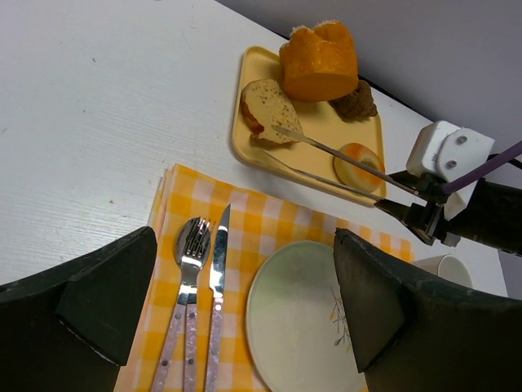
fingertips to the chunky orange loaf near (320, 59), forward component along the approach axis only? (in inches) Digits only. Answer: 14
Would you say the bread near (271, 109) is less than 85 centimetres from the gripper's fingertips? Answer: yes
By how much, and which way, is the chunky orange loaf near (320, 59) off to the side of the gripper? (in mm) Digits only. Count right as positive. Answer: 95
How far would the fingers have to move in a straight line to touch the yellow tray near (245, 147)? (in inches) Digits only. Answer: 13
